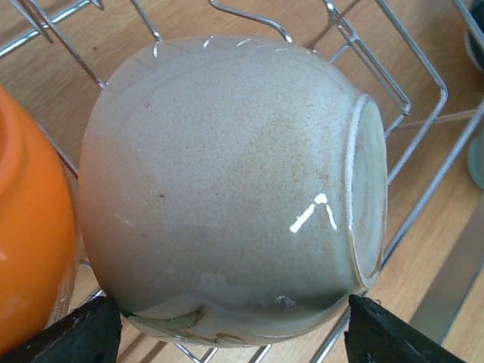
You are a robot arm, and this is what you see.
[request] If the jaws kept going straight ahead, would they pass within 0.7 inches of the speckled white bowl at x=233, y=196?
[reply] No
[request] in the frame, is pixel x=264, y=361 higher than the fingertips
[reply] No
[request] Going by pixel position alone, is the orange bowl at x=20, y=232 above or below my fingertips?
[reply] Above
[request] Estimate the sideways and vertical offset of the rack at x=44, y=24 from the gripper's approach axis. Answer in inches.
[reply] 4.2 inches to the left, 3.2 inches up
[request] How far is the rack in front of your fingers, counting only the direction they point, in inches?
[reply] 5.2 inches
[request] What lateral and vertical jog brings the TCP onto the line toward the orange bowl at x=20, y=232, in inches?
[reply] 1.8 inches to the left, 1.4 inches up
